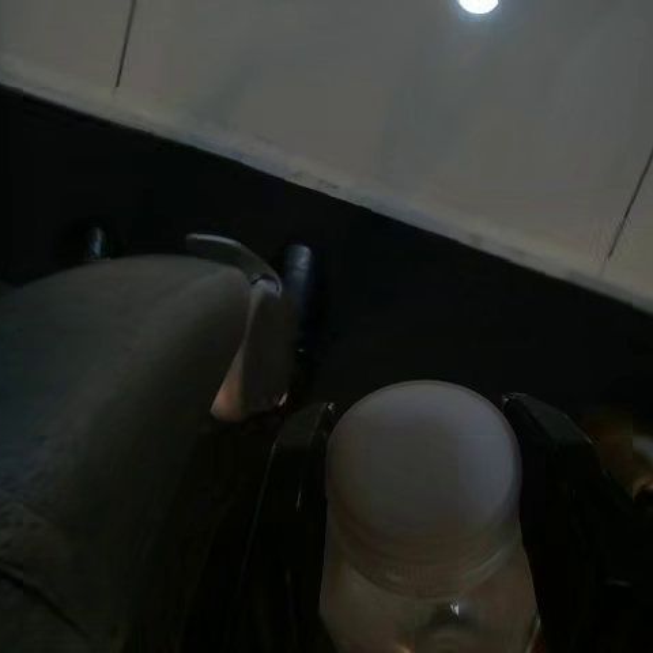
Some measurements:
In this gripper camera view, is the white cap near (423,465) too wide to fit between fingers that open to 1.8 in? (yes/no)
No

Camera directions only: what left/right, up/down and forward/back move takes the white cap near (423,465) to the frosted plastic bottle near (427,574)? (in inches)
right 0.0, down 0.6, back 0.1

